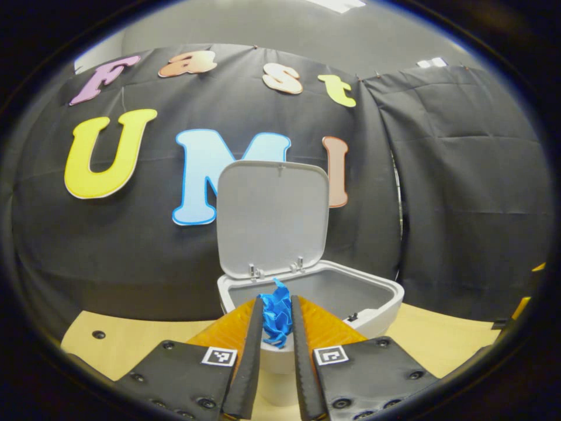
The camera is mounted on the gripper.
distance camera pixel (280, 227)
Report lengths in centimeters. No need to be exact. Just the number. 35
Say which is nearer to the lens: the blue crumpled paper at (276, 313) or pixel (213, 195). blue crumpled paper at (276, 313)
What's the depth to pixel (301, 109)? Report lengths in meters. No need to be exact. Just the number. 0.69
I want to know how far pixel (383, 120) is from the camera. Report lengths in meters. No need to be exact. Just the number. 0.94
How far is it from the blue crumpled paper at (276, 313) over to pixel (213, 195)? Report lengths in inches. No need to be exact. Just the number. 18
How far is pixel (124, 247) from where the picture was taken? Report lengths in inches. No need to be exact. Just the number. 16
